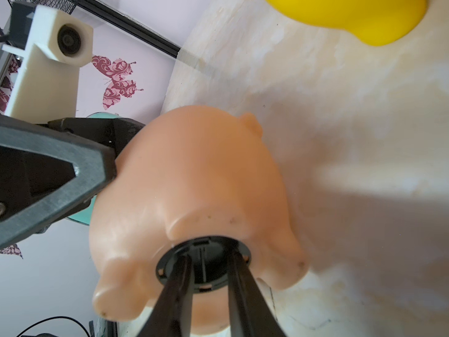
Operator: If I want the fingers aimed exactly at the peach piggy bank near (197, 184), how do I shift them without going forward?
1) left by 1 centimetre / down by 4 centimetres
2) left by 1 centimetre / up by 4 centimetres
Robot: 2
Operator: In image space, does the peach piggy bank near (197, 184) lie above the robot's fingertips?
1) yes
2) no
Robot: 1
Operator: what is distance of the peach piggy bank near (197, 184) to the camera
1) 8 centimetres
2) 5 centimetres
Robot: 1
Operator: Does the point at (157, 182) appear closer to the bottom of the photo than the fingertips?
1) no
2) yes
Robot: 1
